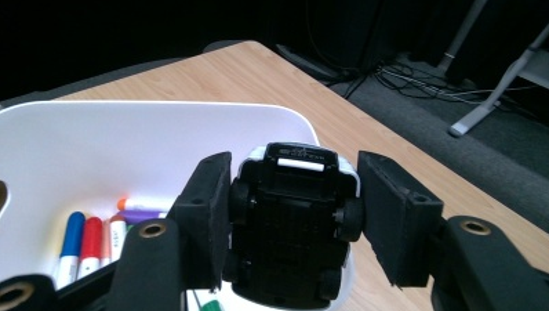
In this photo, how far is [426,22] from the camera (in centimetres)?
195.5

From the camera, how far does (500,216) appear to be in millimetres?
409

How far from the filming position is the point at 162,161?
0.31m

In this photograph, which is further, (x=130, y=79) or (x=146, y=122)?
(x=130, y=79)

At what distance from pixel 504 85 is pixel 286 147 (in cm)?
198.0

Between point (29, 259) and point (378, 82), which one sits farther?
point (378, 82)

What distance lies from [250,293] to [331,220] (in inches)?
1.52

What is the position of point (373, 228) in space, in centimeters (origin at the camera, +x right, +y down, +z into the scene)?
(2.9, 2.1, 8.9)

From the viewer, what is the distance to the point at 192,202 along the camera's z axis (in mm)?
70

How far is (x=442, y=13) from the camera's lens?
6.156ft

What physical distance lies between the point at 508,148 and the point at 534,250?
1524mm

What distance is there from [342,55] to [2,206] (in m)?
1.70

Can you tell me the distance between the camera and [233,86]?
54.0 centimetres

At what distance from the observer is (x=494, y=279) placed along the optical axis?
52 mm

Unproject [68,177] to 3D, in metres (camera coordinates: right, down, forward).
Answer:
(-0.208, 0.022, 0.297)

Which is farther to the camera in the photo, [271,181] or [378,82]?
[378,82]

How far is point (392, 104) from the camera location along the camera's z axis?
1740mm

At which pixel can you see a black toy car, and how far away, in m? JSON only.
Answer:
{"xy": [290, 223], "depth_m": 0.094}
